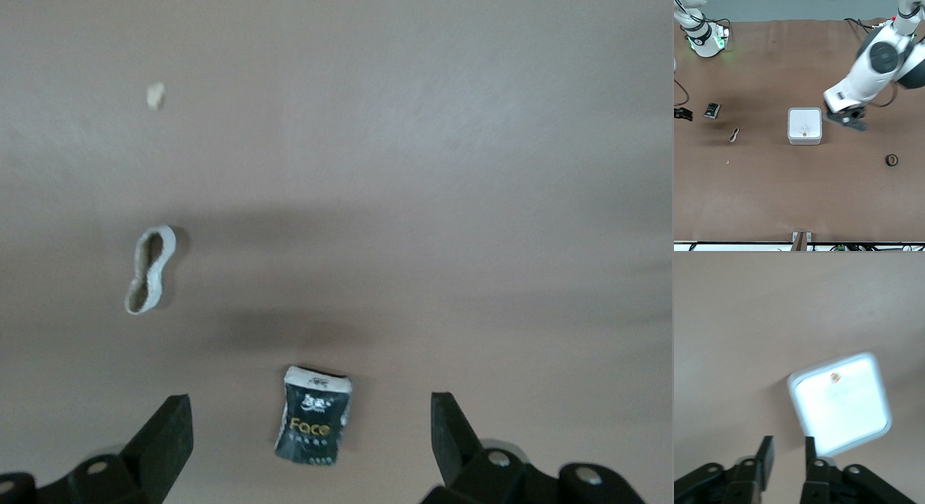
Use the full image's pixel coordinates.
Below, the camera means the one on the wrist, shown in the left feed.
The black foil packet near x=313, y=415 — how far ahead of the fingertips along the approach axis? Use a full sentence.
Looking down the gripper's axis, the fingertips are behind the black foil packet near x=313, y=415 by 15.0 centimetres.
